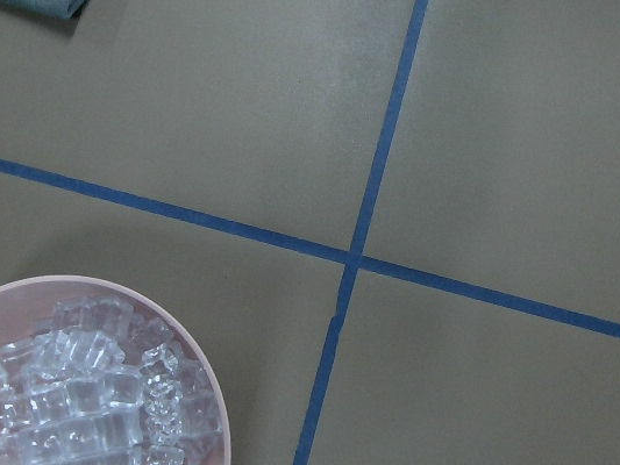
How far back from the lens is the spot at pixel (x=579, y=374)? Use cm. 39.9 centimeters.
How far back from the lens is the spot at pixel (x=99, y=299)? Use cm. 34.3 centimeters.
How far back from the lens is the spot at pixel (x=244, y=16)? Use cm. 43.4 centimeters.
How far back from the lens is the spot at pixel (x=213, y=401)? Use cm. 32.8 centimeters.
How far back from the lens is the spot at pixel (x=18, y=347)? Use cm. 35.9 centimeters.
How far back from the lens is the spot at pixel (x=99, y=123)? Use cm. 42.2 centimeters.
